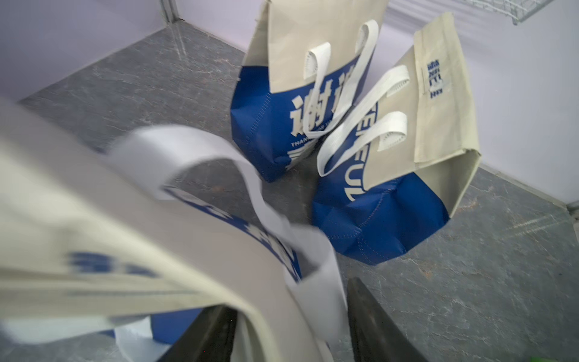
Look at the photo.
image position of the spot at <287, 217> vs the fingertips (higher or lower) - higher
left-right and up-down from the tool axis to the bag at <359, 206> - 78 mm to the right, 48 mm down
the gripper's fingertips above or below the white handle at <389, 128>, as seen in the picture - below
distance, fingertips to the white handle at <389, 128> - 149 mm
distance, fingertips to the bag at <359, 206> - 163 mm
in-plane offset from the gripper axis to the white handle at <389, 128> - 85 mm to the right, 43 mm up
